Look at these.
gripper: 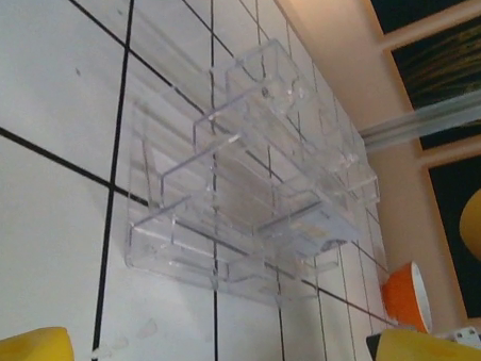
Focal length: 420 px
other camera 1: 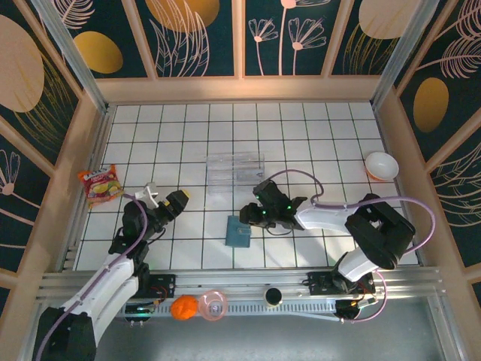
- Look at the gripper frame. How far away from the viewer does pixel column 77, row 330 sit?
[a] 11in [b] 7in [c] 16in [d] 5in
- [b] 7in
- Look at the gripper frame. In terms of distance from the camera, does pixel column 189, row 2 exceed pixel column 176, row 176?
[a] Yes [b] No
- [a] Yes
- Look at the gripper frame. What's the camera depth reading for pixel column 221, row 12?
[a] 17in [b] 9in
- [a] 17in
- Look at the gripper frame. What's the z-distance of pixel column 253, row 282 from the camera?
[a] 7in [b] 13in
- [b] 13in
